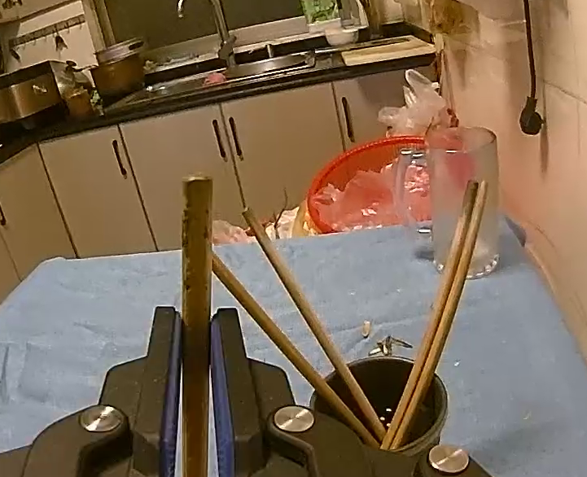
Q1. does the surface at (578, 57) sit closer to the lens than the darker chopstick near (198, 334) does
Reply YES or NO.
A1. NO

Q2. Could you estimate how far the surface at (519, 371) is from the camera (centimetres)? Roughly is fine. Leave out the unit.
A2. 40

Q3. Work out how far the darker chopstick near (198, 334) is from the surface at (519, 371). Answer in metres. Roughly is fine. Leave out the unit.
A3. 0.38

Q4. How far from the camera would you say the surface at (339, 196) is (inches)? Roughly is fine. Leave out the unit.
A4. 33

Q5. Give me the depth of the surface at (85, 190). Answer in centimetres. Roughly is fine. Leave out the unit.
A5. 171

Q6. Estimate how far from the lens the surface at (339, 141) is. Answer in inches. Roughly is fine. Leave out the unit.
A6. 61

